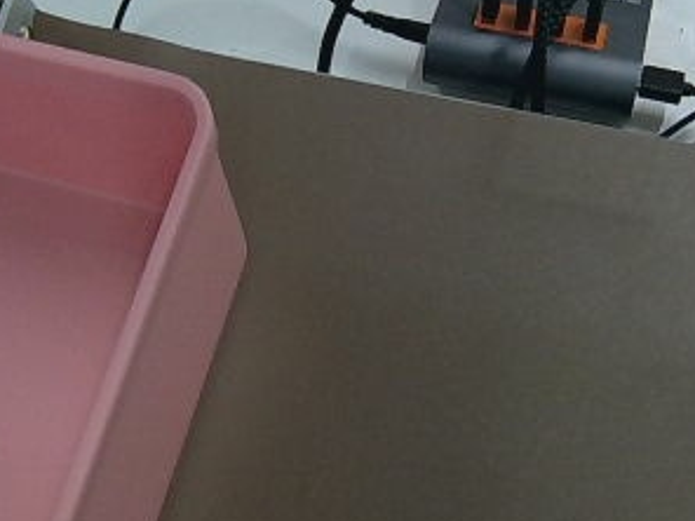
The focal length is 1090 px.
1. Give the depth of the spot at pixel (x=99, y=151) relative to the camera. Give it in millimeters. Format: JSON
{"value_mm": 342}
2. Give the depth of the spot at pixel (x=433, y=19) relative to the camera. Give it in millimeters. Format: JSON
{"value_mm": 511}
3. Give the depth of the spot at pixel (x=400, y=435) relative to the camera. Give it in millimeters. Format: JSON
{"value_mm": 350}
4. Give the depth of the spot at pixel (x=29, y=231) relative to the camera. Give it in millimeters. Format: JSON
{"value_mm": 381}
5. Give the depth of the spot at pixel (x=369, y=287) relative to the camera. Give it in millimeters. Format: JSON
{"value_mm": 365}
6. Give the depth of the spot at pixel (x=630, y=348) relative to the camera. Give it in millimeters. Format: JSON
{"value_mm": 351}
